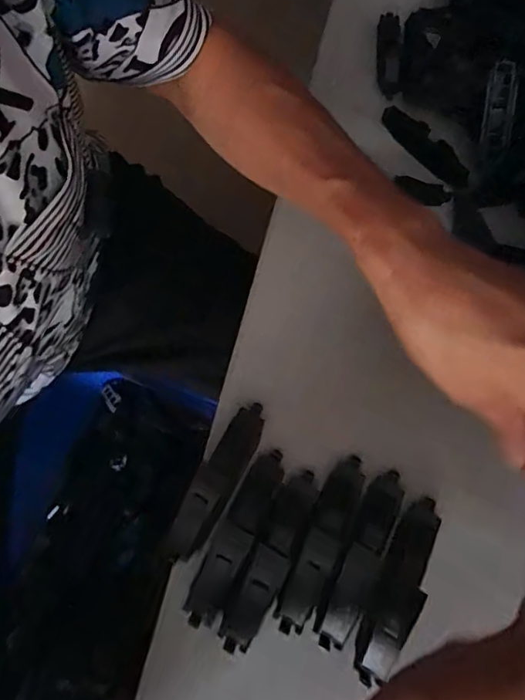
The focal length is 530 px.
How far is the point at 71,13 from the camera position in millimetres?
214

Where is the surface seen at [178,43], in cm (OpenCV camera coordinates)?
(-4.9, -17.8, 26.6)

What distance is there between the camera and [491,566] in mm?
324

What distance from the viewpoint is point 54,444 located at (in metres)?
0.796

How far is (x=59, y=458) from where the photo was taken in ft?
2.608

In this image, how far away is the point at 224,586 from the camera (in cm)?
31.8

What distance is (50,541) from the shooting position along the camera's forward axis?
0.765 metres

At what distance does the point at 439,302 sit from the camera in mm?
223

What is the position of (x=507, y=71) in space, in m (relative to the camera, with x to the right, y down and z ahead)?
(0.162, -0.185, 0.295)

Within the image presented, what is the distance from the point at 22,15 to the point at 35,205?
8.0 cm

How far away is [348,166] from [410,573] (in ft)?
0.673

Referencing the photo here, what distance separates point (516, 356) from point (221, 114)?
20.8cm

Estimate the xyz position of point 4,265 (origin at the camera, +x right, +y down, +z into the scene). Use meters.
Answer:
(-0.108, -0.044, 0.234)

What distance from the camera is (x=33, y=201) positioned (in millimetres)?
231

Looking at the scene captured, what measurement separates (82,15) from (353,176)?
0.152 m

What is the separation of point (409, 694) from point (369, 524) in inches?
3.33

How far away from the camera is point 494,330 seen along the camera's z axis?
21.6 cm

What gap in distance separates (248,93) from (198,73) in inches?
1.63
